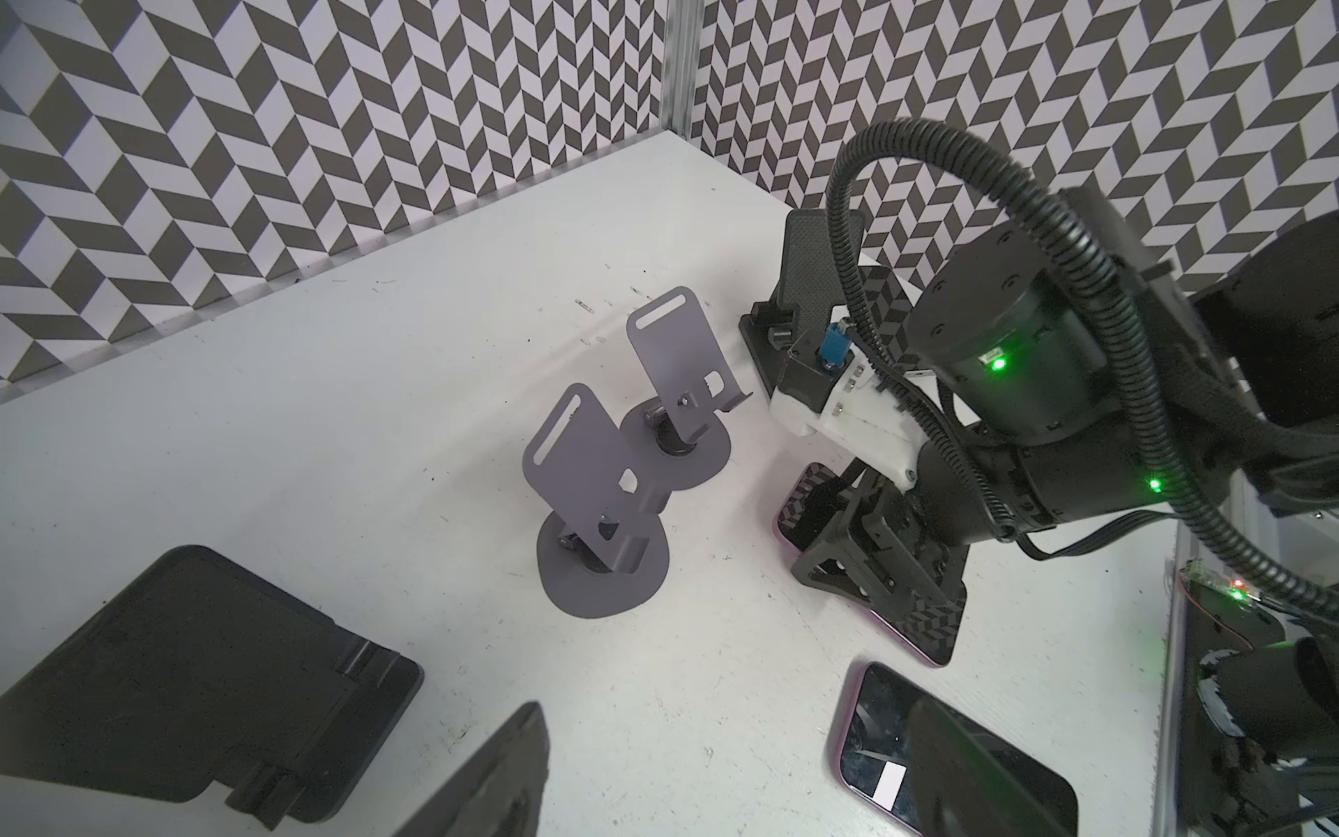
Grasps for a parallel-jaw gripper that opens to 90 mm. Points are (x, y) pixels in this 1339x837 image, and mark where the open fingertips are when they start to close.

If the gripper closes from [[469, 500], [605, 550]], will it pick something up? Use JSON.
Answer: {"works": false, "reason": "slips"}

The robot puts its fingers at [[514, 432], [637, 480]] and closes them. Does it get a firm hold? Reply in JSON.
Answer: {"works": true}

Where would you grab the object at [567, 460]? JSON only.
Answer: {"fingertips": [[525, 434], [656, 473]]}

